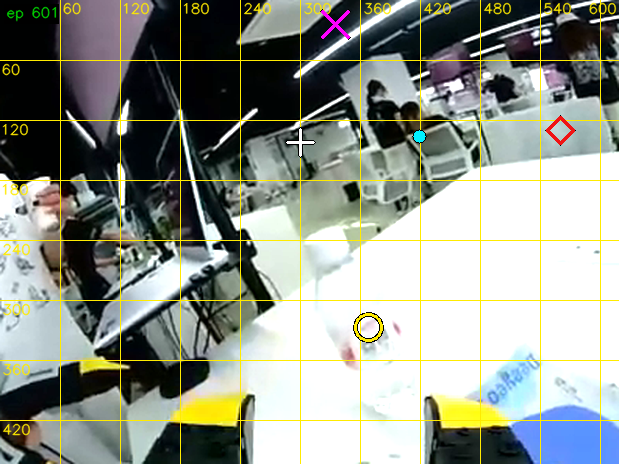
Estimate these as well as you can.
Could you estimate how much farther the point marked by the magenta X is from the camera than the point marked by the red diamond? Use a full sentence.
The distance from the camera to the point marked by the magenta X exceeds that to the point marked by the red diamond by 3.06 m.
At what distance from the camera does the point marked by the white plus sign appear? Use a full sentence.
The distance from the camera to the point marked by the white plus sign is 5.34 m.
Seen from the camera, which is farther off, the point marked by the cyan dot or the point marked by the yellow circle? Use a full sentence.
Comparing how far the point marked by the cyan dot and the point marked by the yellow circle are from the camera, the farther is the point marked by the cyan dot.
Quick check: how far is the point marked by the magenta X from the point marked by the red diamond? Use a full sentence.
As the crow flies, the point marked by the magenta X to the point marked by the red diamond is 3.99 m.
